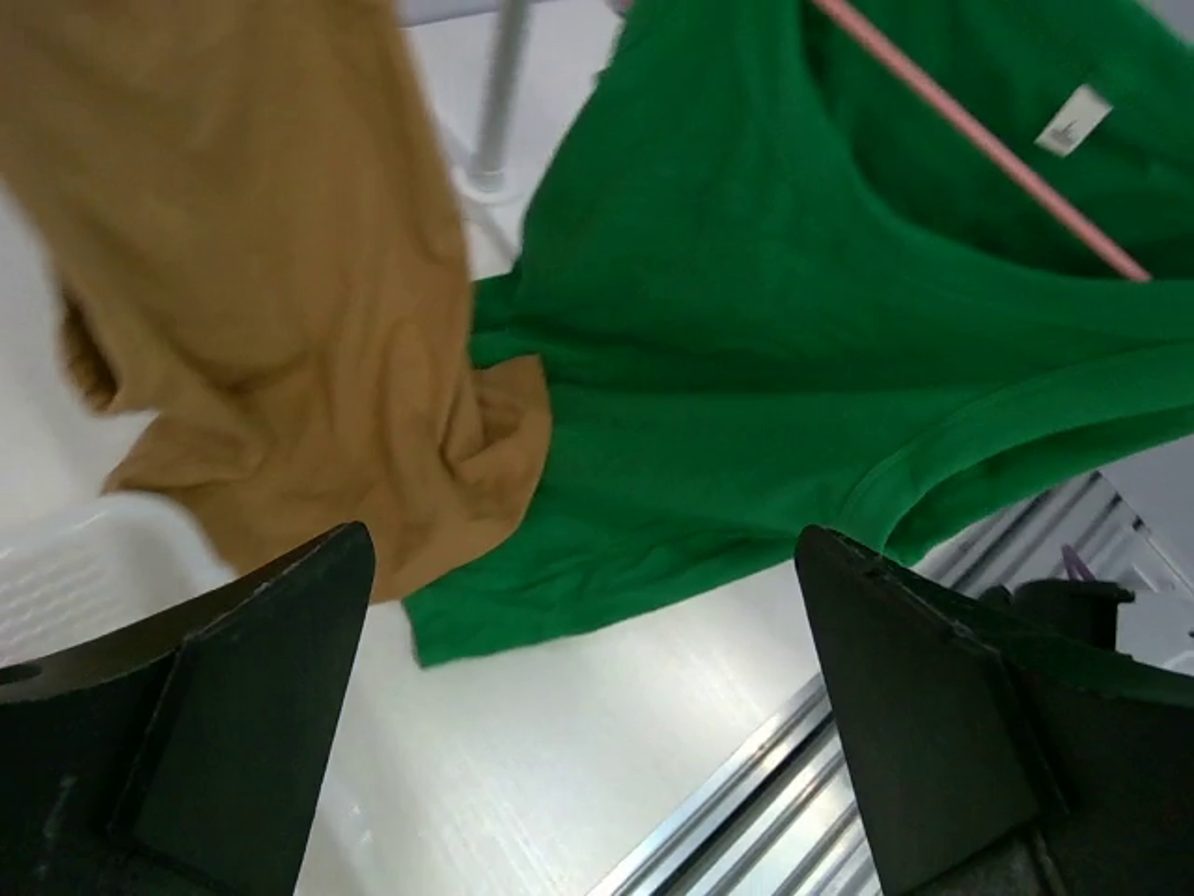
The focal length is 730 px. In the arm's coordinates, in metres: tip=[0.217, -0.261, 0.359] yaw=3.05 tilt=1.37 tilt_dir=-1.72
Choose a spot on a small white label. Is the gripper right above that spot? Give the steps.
Small white label: pixel (1084, 111)
Spot straight below the gripper: (423, 746)
Gap right in the image ≈ 0.154 m
Gap up in the image ≈ 0.157 m
Image right, in the arm's axes = (cos(yaw), sin(yaw)) = (cos(3.05), sin(3.05)) = (-0.996, 0.091)
Image up, in the arm's axes = (-sin(yaw), cos(yaw)) = (-0.091, -0.996)
Move = gap right · image right + gap up · image up = 0.154 · (-0.996, 0.091) + 0.157 · (-0.091, -0.996) = (-0.168, -0.142) m
Target = tip + move = (0.217, -0.261) + (-0.168, -0.142) = (0.049, -0.403) m
Length of the move = √((-0.168)² + (-0.142)²) = 0.220 m
Lined up (within 0.02 m)? 0.220 ≥ 0.02, so no
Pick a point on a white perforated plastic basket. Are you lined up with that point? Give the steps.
White perforated plastic basket: pixel (109, 560)
Spot straight below the gripper: (423, 746)
Gap right in the image ≈ -0.176 m
Gap up in the image ≈ 0.072 m
Image right, in the arm's axes = (cos(yaw), sin(yaw)) = (cos(3.05), sin(3.05)) = (-0.996, 0.091)
Image up, in the arm's axes = (-sin(yaw), cos(yaw)) = (-0.091, -0.996)
Move = gap right · image right + gap up · image up = -0.176 · (-0.996, 0.091) + 0.072 · (-0.091, -0.996) = (0.169, -0.088) m
Target = tip + move = (0.217, -0.261) + (0.169, -0.088) = (0.386, -0.349) m
Length of the move = √(0.169² + (-0.088)²) = 0.191 m
Lined up (within 0.02 m)? 0.191 ≥ 0.02, so no
